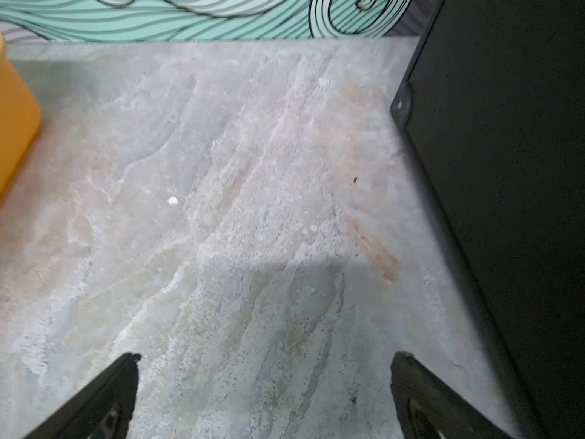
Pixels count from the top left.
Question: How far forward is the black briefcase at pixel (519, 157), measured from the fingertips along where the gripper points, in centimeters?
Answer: 7.6 cm along the approach axis.

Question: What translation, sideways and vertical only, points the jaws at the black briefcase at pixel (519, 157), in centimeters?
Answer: 13.9 cm right and 5.7 cm up, then it's aligned.

